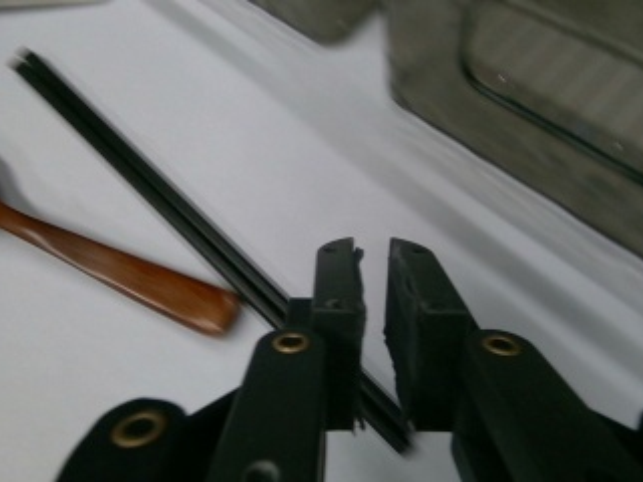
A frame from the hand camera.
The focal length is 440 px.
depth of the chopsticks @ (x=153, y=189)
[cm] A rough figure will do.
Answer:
roughly 17 centimeters
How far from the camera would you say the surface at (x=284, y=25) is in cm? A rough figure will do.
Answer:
roughly 19 centimeters
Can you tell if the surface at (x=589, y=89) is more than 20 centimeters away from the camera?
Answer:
no
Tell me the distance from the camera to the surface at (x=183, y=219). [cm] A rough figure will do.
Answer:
roughly 16 centimeters
